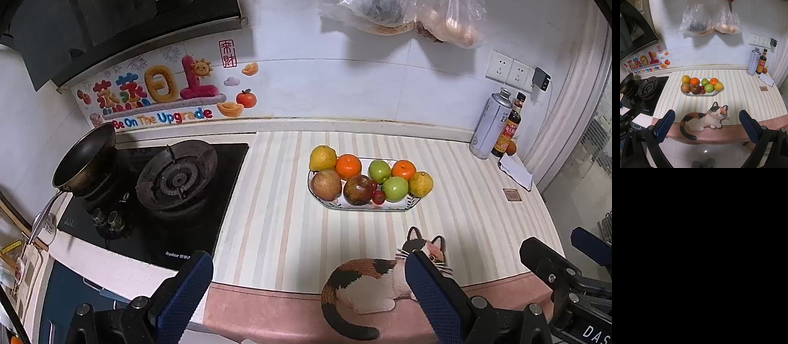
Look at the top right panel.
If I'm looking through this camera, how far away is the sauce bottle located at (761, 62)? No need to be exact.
Approximately 52cm
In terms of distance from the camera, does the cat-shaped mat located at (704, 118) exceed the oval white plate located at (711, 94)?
Nope
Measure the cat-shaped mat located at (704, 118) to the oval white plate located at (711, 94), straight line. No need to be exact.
Approximately 17cm
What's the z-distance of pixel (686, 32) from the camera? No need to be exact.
Approximately 38cm
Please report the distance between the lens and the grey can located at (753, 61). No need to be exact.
Approximately 51cm
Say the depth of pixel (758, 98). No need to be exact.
Approximately 45cm
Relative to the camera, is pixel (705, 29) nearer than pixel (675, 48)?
Yep
